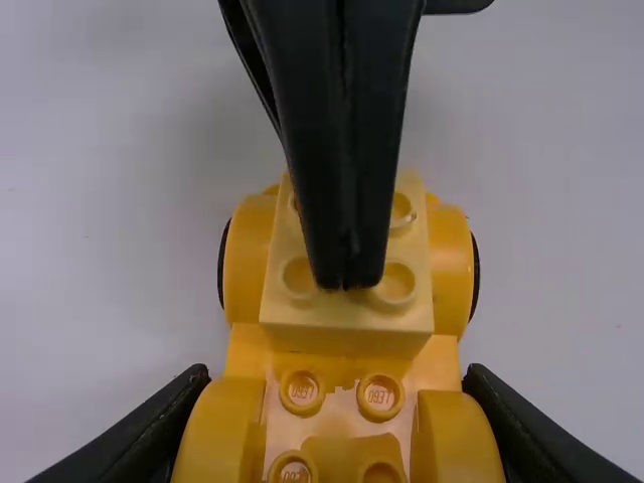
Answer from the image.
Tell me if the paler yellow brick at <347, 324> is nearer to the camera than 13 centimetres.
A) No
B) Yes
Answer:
B)
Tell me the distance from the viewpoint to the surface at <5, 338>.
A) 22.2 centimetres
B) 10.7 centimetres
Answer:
B)
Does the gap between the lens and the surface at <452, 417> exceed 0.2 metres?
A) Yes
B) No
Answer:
B)
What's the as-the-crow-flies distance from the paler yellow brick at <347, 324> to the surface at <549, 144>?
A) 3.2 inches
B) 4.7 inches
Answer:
B)
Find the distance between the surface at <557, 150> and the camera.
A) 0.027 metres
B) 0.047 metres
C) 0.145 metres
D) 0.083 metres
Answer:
C)
